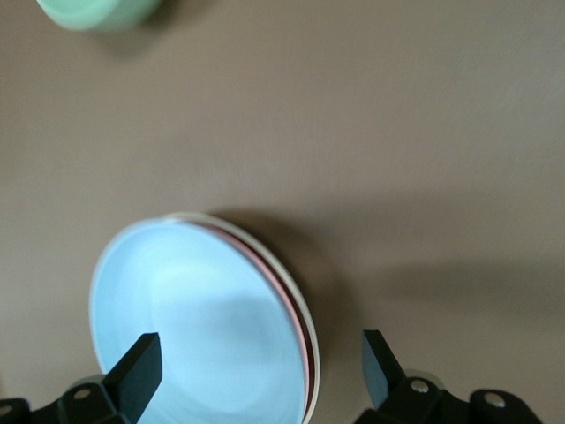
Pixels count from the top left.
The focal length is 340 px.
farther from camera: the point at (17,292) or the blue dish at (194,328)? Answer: The point at (17,292)
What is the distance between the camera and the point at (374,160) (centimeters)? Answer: 21.0 cm
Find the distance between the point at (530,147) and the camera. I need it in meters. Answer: 0.174 m
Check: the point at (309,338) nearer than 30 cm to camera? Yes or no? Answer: Yes
